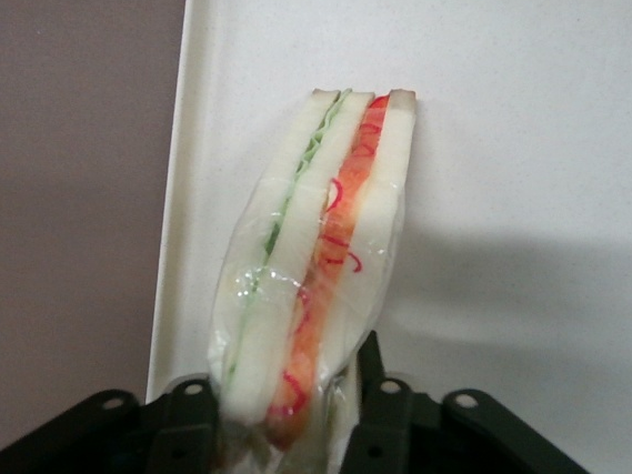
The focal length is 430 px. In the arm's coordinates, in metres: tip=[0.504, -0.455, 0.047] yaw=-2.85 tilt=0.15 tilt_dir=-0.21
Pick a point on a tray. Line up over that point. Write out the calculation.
Tray: at (540, 293)
Spot straight below the gripper: (307, 351)
Error right in the image ≈ 0.099 m
Error up in the image ≈ 0.012 m
Image right, in the arm's axes = (cos(yaw), sin(yaw)) = (cos(-2.85), sin(-2.85)) = (-0.958, -0.287)
Image up, in the arm's axes = (-sin(yaw), cos(yaw)) = (0.287, -0.958)
Move = error right * image right + error up * image up = 0.099 * (-0.958, -0.287) + 0.012 * (0.287, -0.958) = (-0.091, -0.040) m
Goal = tip + move = (0.504, -0.455) + (-0.091, -0.040) = (0.413, -0.495) m
Distance to move = sqrt((-0.091)^2 + (-0.040)^2) = 0.099 m
Lined up already (within 0.02 m)? 0.099 >= 0.02, so no
